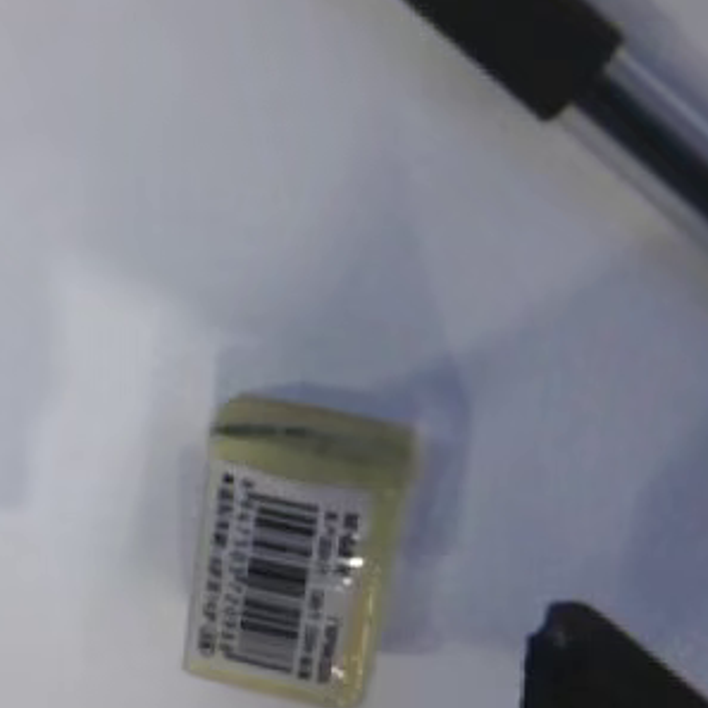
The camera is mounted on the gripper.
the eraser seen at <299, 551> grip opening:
21 mm
